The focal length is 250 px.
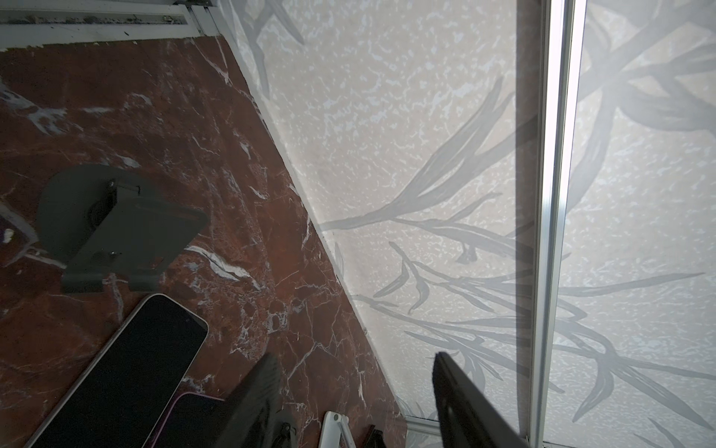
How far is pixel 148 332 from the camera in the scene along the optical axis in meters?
0.221

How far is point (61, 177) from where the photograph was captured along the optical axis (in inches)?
7.45

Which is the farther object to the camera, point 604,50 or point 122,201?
point 604,50

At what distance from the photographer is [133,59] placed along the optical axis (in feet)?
0.791

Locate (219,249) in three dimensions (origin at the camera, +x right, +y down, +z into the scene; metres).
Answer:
(-0.165, 0.029, 0.301)

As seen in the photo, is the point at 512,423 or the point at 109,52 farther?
the point at 512,423

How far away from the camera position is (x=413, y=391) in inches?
32.53

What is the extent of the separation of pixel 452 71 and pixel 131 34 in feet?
1.164

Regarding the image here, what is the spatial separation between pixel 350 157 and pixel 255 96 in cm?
17.2

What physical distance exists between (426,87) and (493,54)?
0.084 metres

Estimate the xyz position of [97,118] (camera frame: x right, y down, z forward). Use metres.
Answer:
(-0.219, -0.083, 0.212)

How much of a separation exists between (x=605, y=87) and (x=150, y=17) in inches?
20.62

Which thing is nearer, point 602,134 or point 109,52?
point 109,52

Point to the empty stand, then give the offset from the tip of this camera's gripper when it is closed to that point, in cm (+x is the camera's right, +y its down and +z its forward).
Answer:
(128,229), offset (-15.4, -4.7, 7.6)

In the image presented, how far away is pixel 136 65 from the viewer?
24.3 cm

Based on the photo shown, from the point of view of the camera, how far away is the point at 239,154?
344 mm

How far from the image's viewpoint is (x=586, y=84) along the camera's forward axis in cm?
30.0

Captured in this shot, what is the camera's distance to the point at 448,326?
607 millimetres
